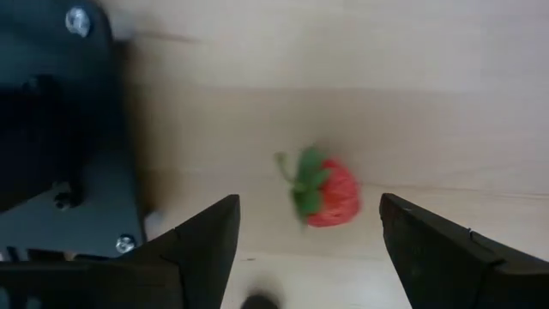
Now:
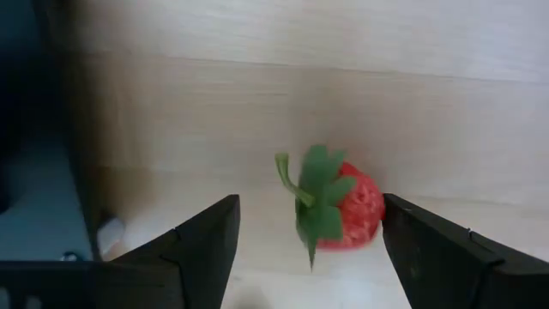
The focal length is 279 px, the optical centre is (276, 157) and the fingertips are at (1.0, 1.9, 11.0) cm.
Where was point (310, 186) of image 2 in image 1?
[302, 177]
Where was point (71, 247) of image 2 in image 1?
[126, 231]
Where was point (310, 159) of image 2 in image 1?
[304, 157]
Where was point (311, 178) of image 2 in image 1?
[303, 171]
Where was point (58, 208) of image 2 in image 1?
[118, 202]
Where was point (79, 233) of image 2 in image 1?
[132, 220]
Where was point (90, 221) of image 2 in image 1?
[139, 212]
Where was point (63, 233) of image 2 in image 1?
[120, 220]
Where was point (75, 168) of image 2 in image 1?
[131, 170]
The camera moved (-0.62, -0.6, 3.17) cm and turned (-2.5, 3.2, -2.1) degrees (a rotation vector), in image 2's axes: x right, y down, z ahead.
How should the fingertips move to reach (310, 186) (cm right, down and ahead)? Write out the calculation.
Same point in image 1: (302, 177)
Lens distortion: small
Without the rotation = (302, 177) rotated by (2.5, -3.2, 2.1) degrees = (286, 165)
Disparity in x = 286 - 310 = -24 px
Pixels from centre = 286 - 276 = 10 px
Depth = (focal length * move right - pixels from centre * move ahead) / disparity = (279 * (-0.62) - 10 * 3.17) / (-24) = (-172.98 - 31.7) / (-24) = -204.68 / (-24) = 8.5 cm
Right of the camera = (x - centre x) * depth / focal length = (310 - 276) * 8.5 / 279 = 1.0 cm
Down from the camera = (y - centre y) * depth / focal length = (186 - 157) * 8.5 / 279 = 0.9 cm
From the fingertips = (right, down, depth) - fingertips = (1.0, 0.9, 8.5) - (1.0, 1.9, 11.0) = (0.0, -1.0, -2.5) cm
Would the fingertips close on that exact spot? maybe
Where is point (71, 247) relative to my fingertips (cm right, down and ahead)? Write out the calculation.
Same point in image 1: (126, 231)
Lens distortion: small
Without the rotation = (126, 231) rotated by (2.5, -3.2, 2.1) degrees = (104, 214)
Disparity in x = 104 - 71 = 33 px
Pixels from centre = 104 - 276 = -172 px
Depth = (focal length * move right - pixels from centre * move ahead) / disparity = (279 * (-0.62) - (-172) * 3.17) / 33 = (-172.98 - (-545.24)) / 33 = 372.26 / 33 = 11.3 cm
Right of the camera ≈ -8.5 cm
Down from the camera ≈ 3.7 cm
From the fingertips = (right, down, depth) - fingertips = (-8.5, 3.7, 11.3) - (1.0, 1.9, 11.0) = (-9.5, 1.8, 0.3) cm
Would the fingertips close on that exact spot? no
